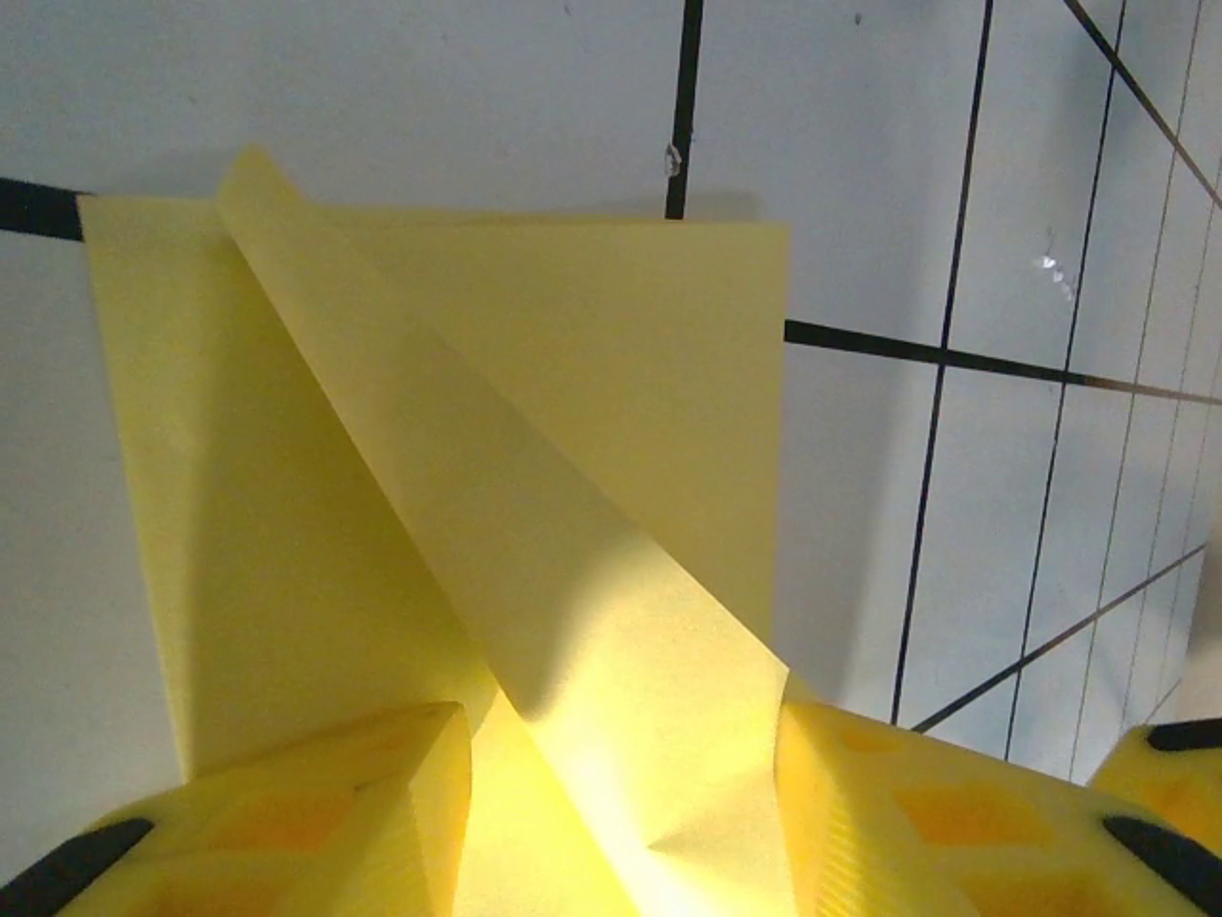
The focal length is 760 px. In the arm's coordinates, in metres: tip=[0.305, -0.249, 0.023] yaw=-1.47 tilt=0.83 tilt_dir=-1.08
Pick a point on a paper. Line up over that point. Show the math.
Paper: at (575, 383)
Spot straight below the gripper: (618, 738)
Gap right in the image ≈ 0.007 m (measured in the arm's xy plane; from this camera angle, the point appears left of the landing spot)
Gap up in the image ≈ 0.043 m
Image right, in the arm's axes = (cos(yaw), sin(yaw)) = (cos(-1.47), sin(-1.47)) = (0.101, -0.995)
Image up, in the arm's axes = (-sin(yaw), cos(yaw)) = (0.995, 0.101)
Move = gap right × image right + gap up × image up = 0.007 × (0.101, -0.995) + 0.043 × (0.995, 0.101) = (0.043, -0.003) m
Target = tip + move = (0.305, -0.249) + (0.043, -0.003) = (0.348, -0.252) m
Distance to move = √(0.043² + (-0.003)²) = 0.043 m
Already lined up (within 0.02 m)? 0.043 ≥ 0.02, so no
